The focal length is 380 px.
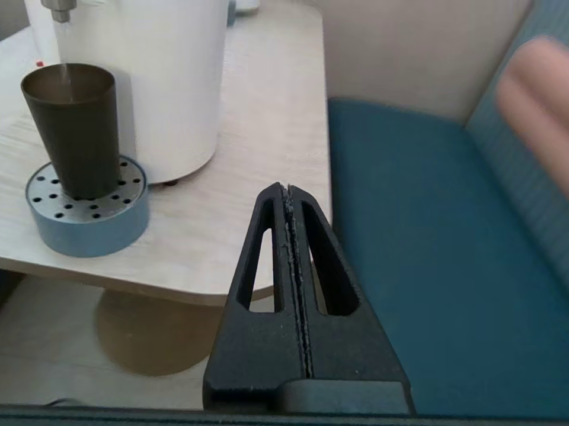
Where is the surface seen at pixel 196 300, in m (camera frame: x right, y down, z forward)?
(-0.089, 0.088, 0.376)

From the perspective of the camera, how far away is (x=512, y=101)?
1238mm

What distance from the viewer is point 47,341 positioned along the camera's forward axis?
990 mm

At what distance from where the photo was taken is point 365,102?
57.80 inches

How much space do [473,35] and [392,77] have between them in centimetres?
28.4

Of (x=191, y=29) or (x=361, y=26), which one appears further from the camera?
(x=361, y=26)

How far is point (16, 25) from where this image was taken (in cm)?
130.7

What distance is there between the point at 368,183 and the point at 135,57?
824mm

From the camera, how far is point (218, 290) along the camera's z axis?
0.377 metres

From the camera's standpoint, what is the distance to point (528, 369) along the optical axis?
2.405 feet

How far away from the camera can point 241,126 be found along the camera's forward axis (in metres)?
0.618

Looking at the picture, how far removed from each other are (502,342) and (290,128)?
0.579 m

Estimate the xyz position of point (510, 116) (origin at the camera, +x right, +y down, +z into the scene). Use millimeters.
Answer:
(697, -299, 1244)

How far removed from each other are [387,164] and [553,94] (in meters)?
0.451

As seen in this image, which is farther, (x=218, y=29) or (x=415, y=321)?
(x=415, y=321)

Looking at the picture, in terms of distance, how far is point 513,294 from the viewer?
2.849ft

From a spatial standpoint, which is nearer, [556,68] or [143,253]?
[143,253]

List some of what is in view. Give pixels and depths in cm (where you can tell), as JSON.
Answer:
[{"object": "round grey drip tray", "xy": [87, 216], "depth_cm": 35.4}, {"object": "steel dispenser tap", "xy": [58, 9]}, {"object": "dark tapered cup", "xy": [73, 129], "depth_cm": 31.3}]
